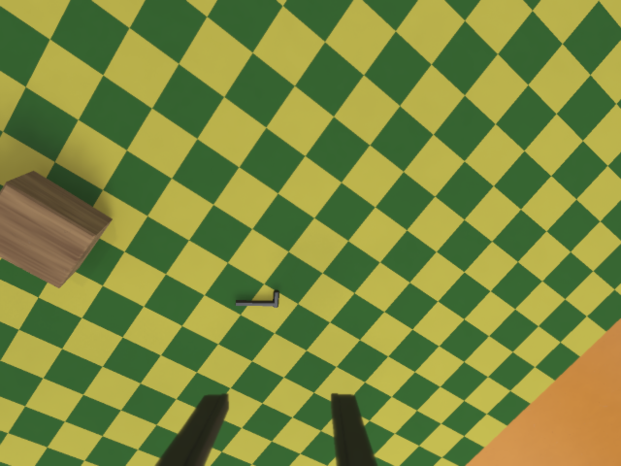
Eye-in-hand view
Depth comparison between the hex key at (x=261, y=303) and the spot at pixel (x=222, y=117): which is farther? Reply in plain English. Answer: It would be the hex key at (x=261, y=303).
Depth comparison between the spot at pixel (x=523, y=408) and the block at (x=47, y=227): which is farther? Reply in plain English. Answer: It would be the spot at pixel (x=523, y=408).
Depth comparison between the spot at pixel (x=215, y=195) and the spot at pixel (x=20, y=447): which is farther? Reply in plain English. Answer: It would be the spot at pixel (x=20, y=447).
Depth comparison between the spot at pixel (x=425, y=159) and the spot at pixel (x=76, y=36): which is farther? Reply in plain English. Answer: It would be the spot at pixel (x=425, y=159).
In this image, is the spot at pixel (x=555, y=216) over 400 mm away from the camera? Write 1 for yes and 0 for no. Answer: 0
